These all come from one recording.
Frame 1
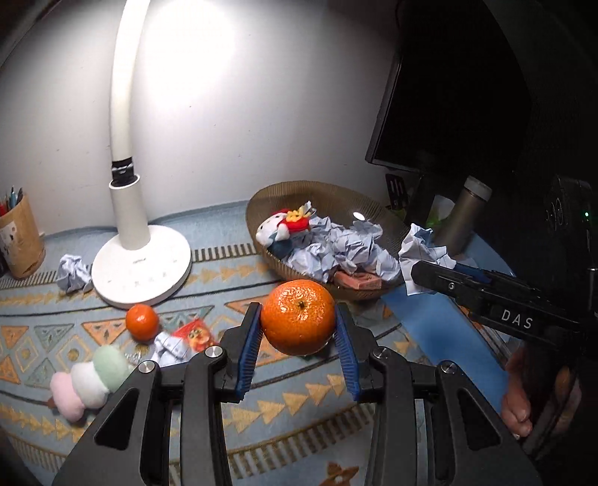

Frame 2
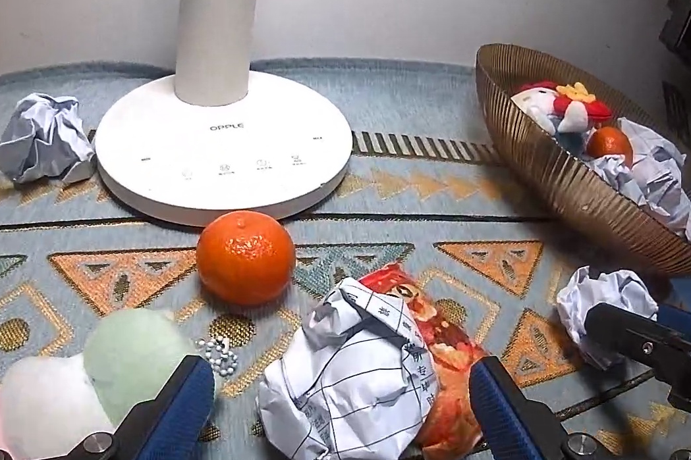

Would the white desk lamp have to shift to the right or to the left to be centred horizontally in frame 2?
Right.
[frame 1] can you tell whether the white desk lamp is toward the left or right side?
Left.
